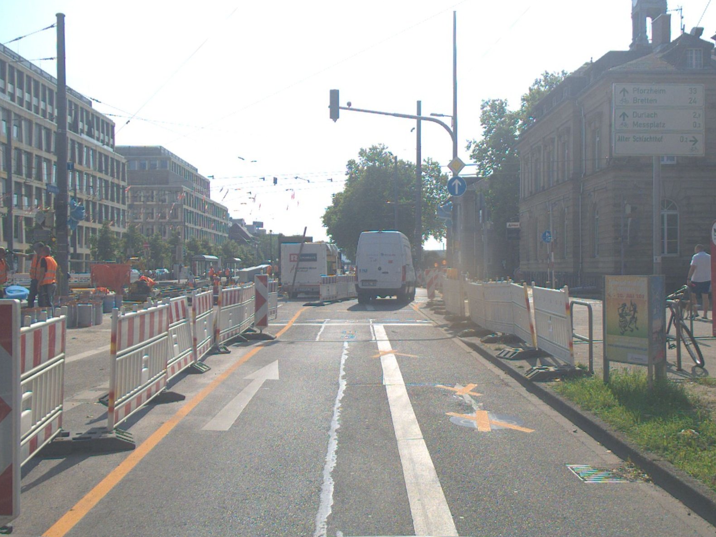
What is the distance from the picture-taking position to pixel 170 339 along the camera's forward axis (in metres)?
8.31

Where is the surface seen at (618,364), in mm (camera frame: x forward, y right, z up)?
(8258, 2963, -1040)

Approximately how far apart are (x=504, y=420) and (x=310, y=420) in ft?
6.20

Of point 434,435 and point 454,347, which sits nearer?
point 434,435

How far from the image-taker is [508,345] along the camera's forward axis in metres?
12.3

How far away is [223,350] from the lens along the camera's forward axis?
41.2ft

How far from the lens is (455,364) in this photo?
10924 millimetres

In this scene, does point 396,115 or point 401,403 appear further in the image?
point 396,115

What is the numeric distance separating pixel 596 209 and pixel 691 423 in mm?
35283

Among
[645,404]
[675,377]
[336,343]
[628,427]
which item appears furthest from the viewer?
[336,343]

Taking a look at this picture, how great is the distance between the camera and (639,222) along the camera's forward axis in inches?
1310

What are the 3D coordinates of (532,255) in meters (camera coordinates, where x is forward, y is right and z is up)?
(50.59, 12.14, 0.87)

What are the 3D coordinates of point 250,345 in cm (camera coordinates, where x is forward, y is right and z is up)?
(1349, -197, -135)

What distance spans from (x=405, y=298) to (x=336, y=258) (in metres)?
9.55

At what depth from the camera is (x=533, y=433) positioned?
21.5 feet

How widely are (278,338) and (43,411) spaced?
11.1 m

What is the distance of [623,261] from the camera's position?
3367cm

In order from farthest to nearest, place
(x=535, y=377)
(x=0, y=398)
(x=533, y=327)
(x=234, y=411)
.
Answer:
1. (x=533, y=327)
2. (x=535, y=377)
3. (x=234, y=411)
4. (x=0, y=398)

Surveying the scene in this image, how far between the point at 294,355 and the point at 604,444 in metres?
6.60

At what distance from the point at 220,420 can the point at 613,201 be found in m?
32.3

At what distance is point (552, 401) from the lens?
8.20 meters

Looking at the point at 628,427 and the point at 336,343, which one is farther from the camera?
the point at 336,343

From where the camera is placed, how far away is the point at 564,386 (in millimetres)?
8144
